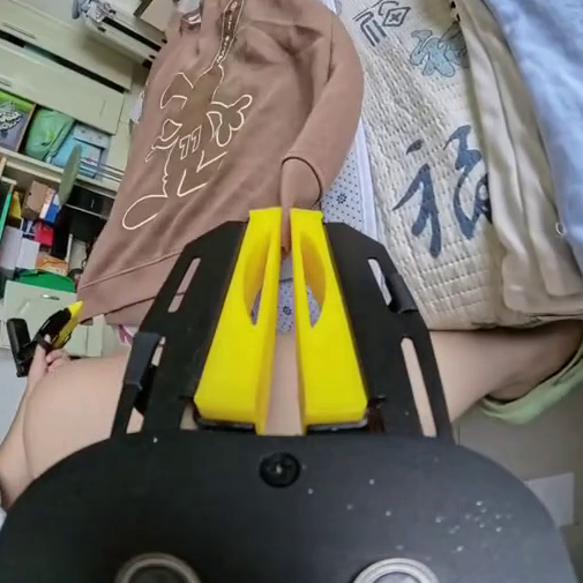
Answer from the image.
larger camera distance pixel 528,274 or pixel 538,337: pixel 538,337
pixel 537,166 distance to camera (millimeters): 155
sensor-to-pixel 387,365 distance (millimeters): 72
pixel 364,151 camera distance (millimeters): 267
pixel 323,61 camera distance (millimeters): 268
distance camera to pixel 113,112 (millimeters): 1914
